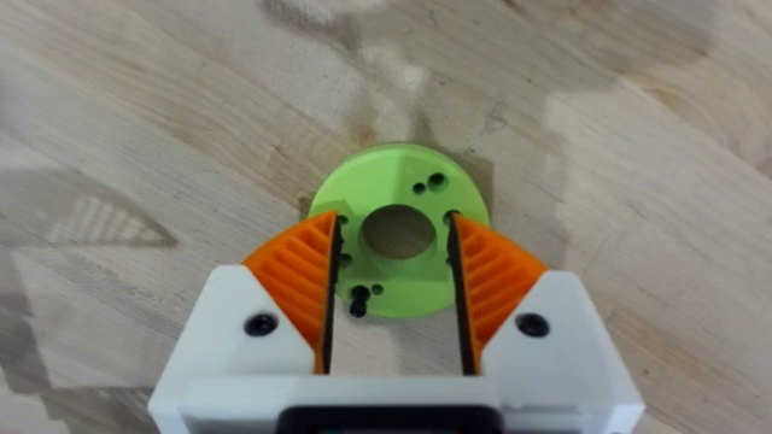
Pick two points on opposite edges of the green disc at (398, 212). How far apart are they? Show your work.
True span: about 8.7 cm
Opposite edges: (376, 147), (432, 312)
Apparent span = sqrt((432 - 376)^2 + (312 - 147)^2) = 174 px
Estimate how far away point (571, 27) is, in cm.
19.3
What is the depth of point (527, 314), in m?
0.10
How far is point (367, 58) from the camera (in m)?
0.20
